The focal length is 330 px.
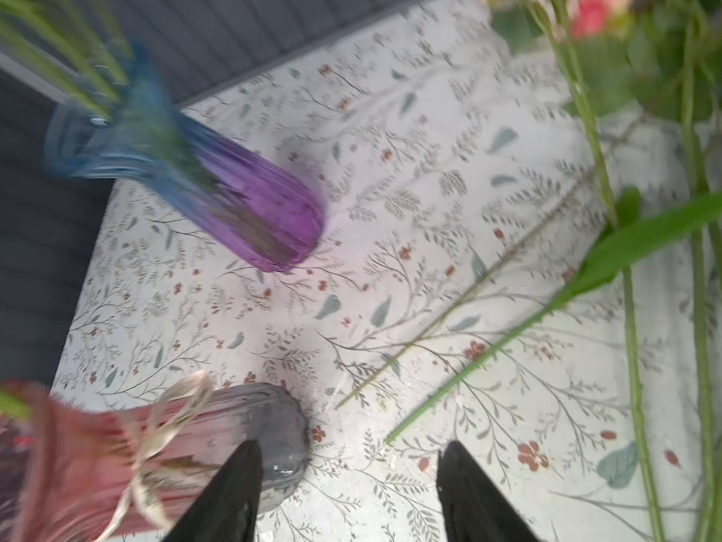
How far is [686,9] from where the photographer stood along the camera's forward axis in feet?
0.79

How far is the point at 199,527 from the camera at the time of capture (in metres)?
0.06

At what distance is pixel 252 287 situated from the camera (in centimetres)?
40.7

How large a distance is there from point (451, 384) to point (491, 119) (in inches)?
9.30

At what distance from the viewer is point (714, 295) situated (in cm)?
22.1

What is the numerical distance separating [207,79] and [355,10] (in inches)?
12.31

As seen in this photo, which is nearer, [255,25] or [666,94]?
[666,94]

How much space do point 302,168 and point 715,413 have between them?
0.42 meters

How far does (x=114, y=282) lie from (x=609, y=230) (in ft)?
2.24

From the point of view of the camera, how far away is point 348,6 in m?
0.47

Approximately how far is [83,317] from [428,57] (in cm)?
67.5

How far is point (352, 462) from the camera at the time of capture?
29.4 cm

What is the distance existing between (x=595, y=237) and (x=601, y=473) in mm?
154

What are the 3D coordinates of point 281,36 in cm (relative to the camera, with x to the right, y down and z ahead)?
(-12.6, -34.6, 51.7)

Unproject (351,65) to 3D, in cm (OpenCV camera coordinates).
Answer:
(-1.4, -25.4, 43.7)

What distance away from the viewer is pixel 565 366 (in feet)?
0.80

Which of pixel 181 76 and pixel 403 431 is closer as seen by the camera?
pixel 403 431

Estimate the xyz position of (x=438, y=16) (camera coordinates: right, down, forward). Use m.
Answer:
(0.090, -0.280, 0.392)

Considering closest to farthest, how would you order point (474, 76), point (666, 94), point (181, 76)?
point (666, 94), point (474, 76), point (181, 76)

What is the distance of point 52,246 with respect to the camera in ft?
2.02

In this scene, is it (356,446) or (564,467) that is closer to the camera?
(564,467)

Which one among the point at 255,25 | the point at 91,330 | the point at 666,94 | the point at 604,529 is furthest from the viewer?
the point at 91,330

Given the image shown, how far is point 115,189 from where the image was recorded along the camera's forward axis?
0.65m
